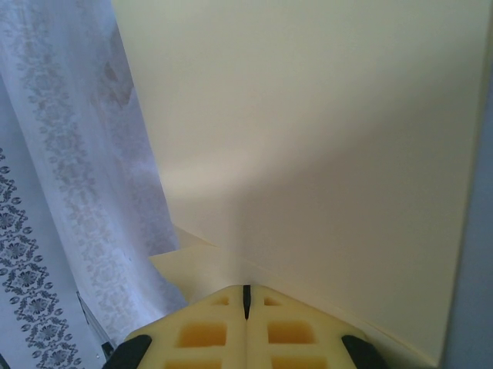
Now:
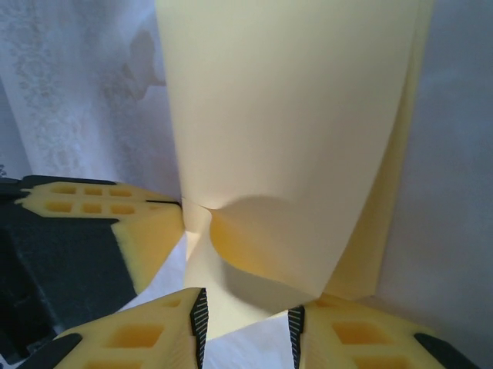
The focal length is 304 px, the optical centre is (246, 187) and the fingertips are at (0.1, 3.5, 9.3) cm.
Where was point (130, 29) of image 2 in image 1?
[108, 23]
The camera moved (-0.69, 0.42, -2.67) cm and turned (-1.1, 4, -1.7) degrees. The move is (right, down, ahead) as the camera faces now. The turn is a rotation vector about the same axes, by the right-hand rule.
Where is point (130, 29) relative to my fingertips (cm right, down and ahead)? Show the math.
Same point in image 1: (108, 23)
Lens distortion: small
Corrected for the turn = (108, 23) rotated by (1.1, -4, 1.7) degrees = (85, 5)
Parallax in x = 85 - 130 = -45 px
Pixels from centre = 85 - 246 = -161 px
Depth = (focal length * move right - pixels from centre * move ahead) / parallax = (304 * (-0.69) - (-161) * (-2.67)) / (-45) = (-209.76 - 429.87) / (-45) = -639.63 / (-45) = 14.2 cm
Right of the camera = (x - centre x) * depth / focal length = (130 - 246) * 14.2 / 304 = -5.4 cm
Down from the camera = (y - centre y) * depth / focal length = (29 - 187) * 14.2 / 304 = -7.4 cm
From the fingertips = (right, down, depth) - fingertips = (-5.4, -7.4, 14.2) - (0.1, 3.5, 9.3) = (-5.5, -10.9, 4.9) cm
Would closing now pinch that exact spot? no
